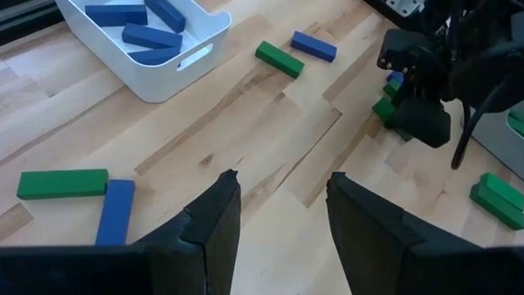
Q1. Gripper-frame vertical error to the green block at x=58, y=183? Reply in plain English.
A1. The TCP, moving up or down in the gripper's own frame to center on the green block at x=58, y=183, needs to go 0.089m down.

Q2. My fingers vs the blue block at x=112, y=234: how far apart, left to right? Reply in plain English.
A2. The lateral offset of the blue block at x=112, y=234 from the gripper fingertips is 0.148m left.

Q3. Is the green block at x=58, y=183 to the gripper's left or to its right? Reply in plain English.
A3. Measured against the claw, the green block at x=58, y=183 lies left.

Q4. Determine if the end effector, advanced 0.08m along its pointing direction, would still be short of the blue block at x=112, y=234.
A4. Yes.

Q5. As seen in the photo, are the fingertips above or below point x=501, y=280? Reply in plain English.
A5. The fingertips appear above point x=501, y=280 in the photo.

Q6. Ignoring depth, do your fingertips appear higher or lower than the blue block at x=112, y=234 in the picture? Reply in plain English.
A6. In the picture, the fingertips appear higher than the blue block at x=112, y=234.

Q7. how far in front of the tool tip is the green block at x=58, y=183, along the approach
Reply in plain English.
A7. Ignoring sideways offset, the green block at x=58, y=183 is ahead of the fingertips along the gripper's axis by 0.156m.

